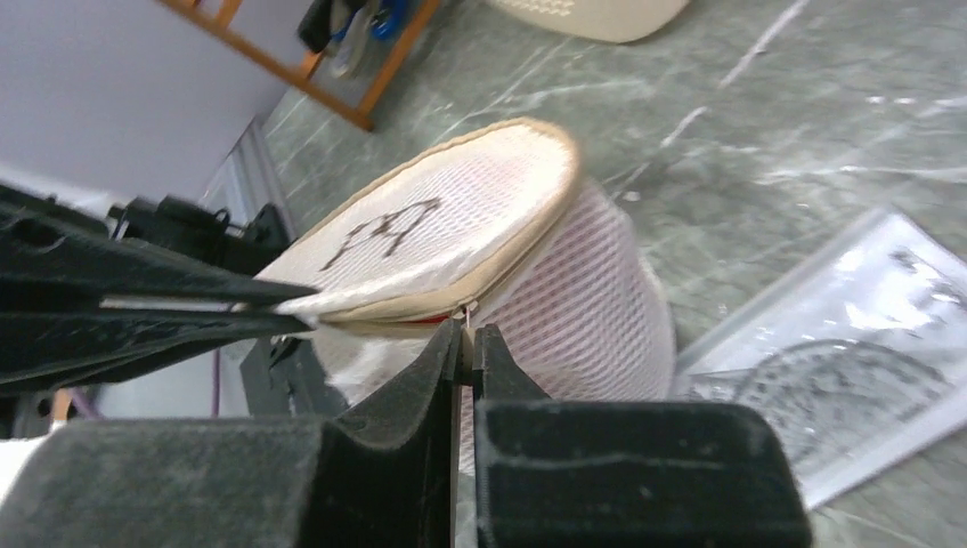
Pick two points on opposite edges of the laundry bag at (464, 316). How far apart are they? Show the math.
True size ≈ 13.5 cm
Edges: (334, 386), (632, 227)
Apparent size = √((632 − 334)² + (386 − 227)²) = 338 px
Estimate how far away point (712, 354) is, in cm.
23.9
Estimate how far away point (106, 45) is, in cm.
56.1
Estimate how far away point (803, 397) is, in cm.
21.1
